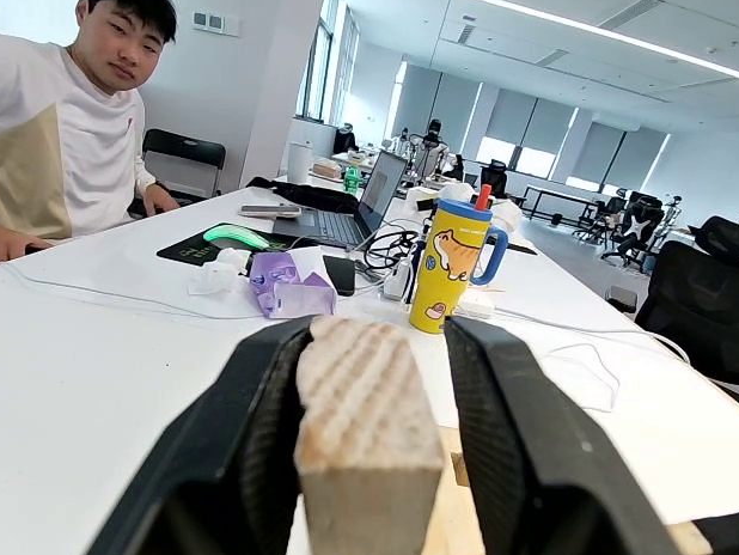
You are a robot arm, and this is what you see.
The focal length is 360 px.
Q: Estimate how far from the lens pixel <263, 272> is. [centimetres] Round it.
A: 56 centimetres
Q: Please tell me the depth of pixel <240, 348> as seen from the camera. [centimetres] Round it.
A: 7 centimetres
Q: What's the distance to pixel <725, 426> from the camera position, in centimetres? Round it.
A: 51 centimetres
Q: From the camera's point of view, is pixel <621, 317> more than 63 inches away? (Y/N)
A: N
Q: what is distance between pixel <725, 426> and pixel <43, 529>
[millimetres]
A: 794 millimetres
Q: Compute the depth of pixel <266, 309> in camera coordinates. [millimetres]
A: 536 millimetres
